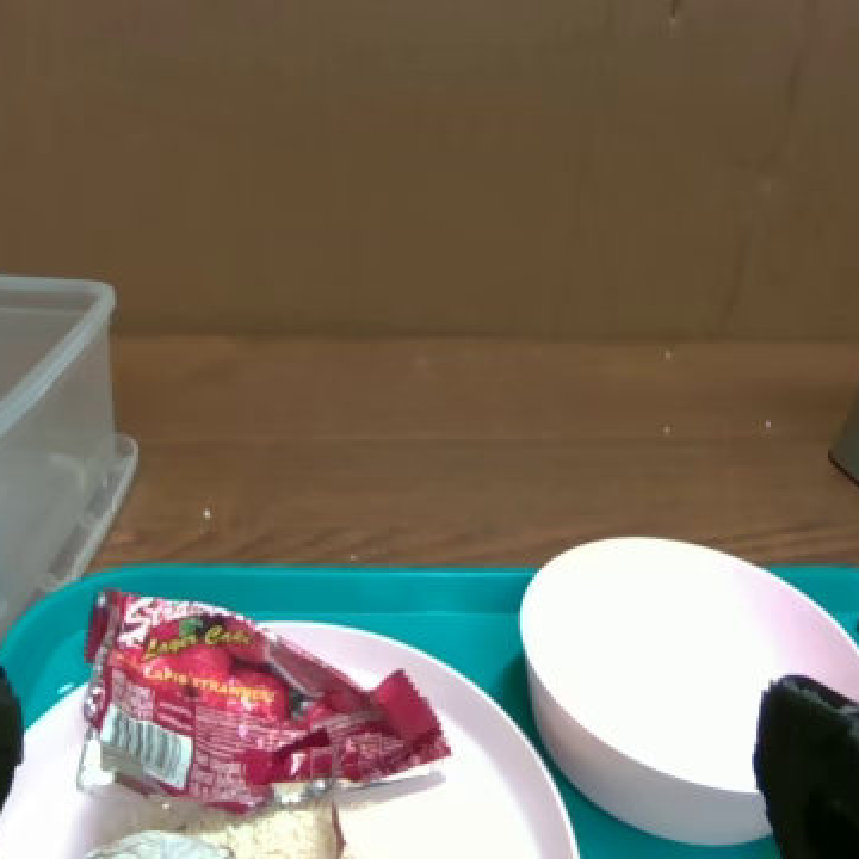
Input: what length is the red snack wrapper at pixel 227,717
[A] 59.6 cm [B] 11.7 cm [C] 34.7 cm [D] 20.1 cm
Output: B
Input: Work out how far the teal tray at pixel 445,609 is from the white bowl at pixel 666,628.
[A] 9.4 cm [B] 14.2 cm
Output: A
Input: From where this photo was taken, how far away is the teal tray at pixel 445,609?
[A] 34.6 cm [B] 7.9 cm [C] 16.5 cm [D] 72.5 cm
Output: A
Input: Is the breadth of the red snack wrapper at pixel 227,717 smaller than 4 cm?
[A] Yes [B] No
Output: B
